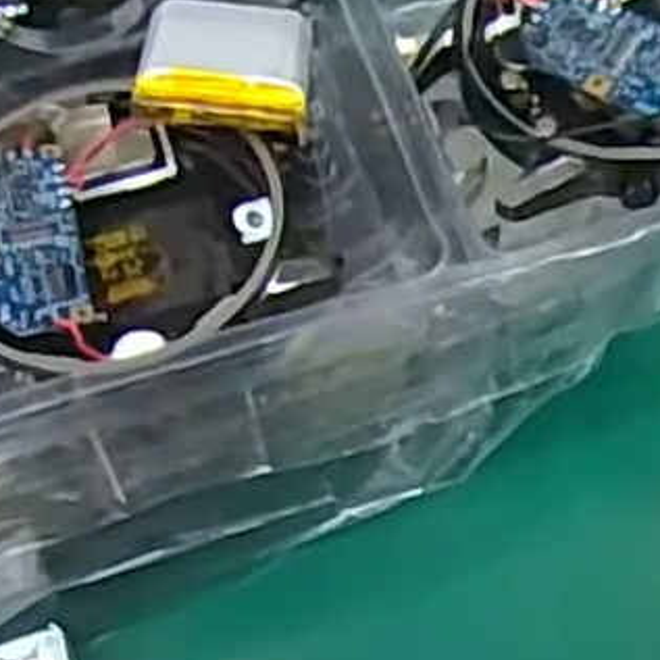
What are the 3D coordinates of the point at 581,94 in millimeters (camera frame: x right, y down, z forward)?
(33, -31, 164)

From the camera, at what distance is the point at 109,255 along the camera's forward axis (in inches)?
6.50

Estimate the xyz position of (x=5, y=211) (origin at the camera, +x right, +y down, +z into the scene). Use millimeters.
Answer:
(-39, -14, 156)

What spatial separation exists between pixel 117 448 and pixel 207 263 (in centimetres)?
2.7

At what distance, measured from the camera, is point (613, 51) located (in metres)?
0.165

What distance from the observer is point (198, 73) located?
160mm

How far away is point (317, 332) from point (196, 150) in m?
0.032

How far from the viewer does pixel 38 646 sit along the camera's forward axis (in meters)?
0.187

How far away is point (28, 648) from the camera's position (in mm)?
188

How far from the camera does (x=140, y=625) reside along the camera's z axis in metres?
0.196

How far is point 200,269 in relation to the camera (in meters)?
0.164

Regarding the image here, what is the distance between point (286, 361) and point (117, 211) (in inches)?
1.25

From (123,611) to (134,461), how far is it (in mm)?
43

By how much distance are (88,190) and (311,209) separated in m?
0.031

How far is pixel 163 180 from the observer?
0.169 m

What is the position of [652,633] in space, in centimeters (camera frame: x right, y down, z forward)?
(5.4, 5.1, 20.2)

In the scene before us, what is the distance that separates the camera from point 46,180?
0.160 metres
